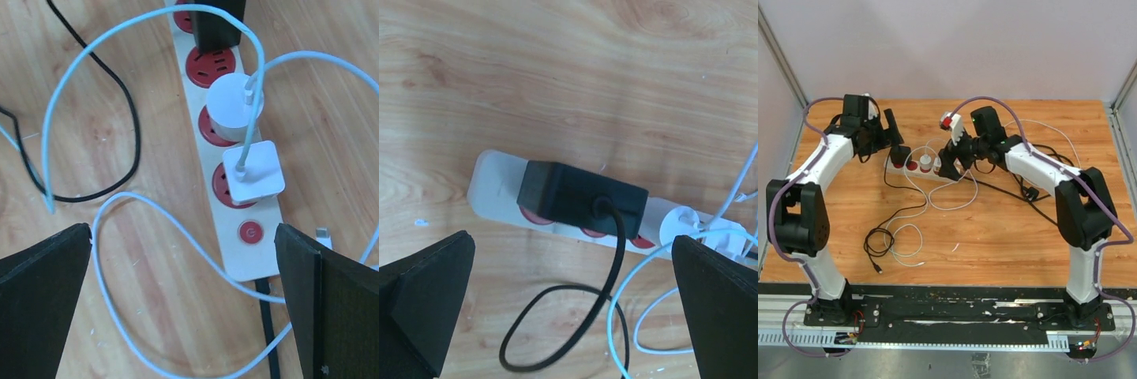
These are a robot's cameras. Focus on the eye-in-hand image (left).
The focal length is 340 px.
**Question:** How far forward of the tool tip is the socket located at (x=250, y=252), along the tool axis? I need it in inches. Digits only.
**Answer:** 1.2

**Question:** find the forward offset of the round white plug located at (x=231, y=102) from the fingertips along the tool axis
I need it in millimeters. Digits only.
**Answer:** 88

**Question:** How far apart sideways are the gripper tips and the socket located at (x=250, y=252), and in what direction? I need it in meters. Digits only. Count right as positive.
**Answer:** 0.043

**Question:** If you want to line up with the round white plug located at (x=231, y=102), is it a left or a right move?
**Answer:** right

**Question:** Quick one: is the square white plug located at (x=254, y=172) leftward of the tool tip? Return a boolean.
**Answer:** false

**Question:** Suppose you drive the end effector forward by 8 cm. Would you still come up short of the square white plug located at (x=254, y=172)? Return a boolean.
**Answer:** false

